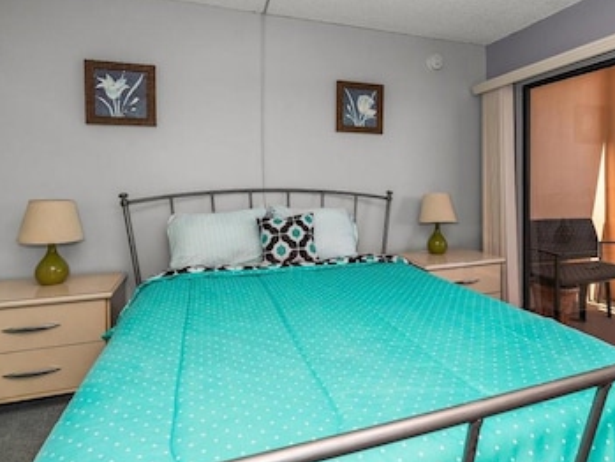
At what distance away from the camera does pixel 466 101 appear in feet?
11.9

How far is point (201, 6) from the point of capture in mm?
3006

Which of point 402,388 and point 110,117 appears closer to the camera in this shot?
point 402,388

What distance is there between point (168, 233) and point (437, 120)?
7.36 feet

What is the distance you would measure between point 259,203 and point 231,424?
226cm

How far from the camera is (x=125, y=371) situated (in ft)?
4.49

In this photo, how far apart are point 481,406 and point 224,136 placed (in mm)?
2677

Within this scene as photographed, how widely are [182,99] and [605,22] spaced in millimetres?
2732

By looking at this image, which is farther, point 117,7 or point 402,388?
point 117,7

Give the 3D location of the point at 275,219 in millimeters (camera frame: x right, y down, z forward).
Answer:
(-182, -85, 2864)

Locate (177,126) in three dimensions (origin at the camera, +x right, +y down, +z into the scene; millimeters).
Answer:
(-844, -707, 3032)

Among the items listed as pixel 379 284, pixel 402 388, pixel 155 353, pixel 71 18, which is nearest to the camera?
pixel 402 388

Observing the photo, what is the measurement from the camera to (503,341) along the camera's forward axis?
144 cm

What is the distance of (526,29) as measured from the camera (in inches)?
125

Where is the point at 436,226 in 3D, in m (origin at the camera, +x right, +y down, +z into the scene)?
(1.01, -0.04, 3.40)

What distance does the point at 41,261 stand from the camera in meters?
2.71

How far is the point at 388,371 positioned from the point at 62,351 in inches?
75.0

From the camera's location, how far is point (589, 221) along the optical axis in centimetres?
317

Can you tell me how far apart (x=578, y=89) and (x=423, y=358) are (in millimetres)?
2758

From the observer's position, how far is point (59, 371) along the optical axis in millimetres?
2493

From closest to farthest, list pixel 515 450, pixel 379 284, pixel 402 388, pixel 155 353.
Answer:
pixel 515 450 < pixel 402 388 < pixel 155 353 < pixel 379 284

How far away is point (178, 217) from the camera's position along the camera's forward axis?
2866mm

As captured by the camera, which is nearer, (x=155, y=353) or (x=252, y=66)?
(x=155, y=353)
